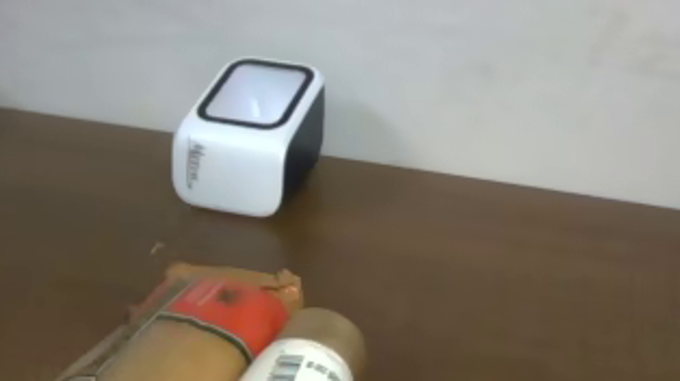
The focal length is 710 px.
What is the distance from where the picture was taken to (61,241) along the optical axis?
515 millimetres

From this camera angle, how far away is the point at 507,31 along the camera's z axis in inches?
22.56

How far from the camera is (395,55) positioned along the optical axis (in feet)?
2.007

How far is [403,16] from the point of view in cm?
59.7

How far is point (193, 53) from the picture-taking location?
0.673 m

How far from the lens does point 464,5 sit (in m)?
0.576

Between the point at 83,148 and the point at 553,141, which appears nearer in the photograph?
the point at 553,141

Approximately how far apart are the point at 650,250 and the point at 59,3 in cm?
57.0

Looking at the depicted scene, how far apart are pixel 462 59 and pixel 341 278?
232 millimetres

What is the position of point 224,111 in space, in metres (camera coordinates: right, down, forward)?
(-0.087, -0.060, 0.563)

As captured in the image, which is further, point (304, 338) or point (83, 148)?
point (83, 148)

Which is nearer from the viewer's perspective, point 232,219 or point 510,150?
point 232,219

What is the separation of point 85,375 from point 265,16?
15.36 inches

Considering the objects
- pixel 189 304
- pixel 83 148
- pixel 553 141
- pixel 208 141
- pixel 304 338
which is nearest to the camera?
pixel 304 338

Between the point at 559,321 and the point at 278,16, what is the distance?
36.4 cm

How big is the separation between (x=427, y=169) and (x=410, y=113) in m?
0.055

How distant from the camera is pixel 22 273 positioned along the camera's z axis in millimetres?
475

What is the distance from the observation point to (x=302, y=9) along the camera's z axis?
2.045 feet

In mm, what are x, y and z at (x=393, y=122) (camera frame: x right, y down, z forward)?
(50, -61, 638)

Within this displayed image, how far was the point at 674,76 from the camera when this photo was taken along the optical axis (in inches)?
21.38

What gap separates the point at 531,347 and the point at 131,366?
0.222 meters

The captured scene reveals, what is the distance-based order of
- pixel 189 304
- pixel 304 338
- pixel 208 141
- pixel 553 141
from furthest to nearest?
pixel 553 141 → pixel 208 141 → pixel 189 304 → pixel 304 338

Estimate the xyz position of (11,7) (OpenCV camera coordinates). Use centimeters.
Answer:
(-30.5, -17.0, 71.6)
